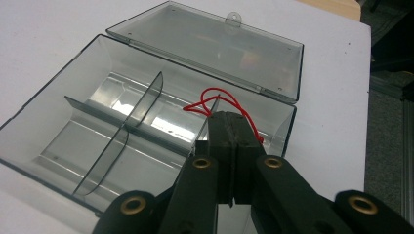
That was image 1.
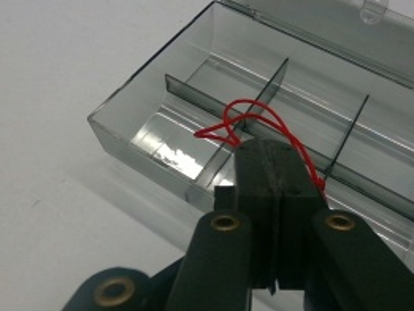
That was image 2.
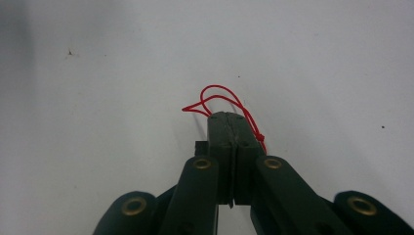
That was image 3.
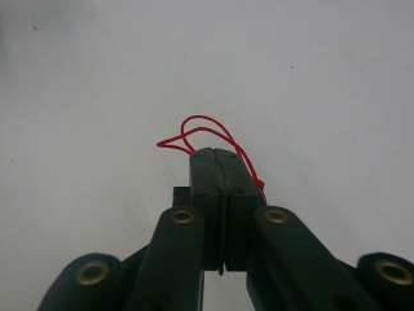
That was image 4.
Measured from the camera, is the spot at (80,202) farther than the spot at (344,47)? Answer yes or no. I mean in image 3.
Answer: no
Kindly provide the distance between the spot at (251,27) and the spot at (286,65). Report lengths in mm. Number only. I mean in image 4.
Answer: 51
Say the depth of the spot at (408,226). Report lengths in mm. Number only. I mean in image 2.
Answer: 194
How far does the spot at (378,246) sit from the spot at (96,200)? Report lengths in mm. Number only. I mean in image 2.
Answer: 177
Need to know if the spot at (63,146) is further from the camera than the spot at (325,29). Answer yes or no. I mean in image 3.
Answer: no
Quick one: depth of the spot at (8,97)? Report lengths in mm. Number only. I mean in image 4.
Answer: 203
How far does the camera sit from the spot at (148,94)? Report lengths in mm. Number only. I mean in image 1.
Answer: 193
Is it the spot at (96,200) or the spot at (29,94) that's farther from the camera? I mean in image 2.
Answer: spot at (29,94)
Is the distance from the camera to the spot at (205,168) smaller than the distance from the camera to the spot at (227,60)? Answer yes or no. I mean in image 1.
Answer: yes
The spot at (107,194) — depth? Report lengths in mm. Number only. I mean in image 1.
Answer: 167
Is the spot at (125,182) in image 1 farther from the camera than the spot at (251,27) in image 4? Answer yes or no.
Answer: no
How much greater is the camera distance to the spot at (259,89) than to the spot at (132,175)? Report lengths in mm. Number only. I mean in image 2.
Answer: 33
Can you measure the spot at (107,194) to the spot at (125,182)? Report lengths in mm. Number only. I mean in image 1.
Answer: 15
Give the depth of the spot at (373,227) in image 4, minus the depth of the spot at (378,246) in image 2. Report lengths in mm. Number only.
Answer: 116
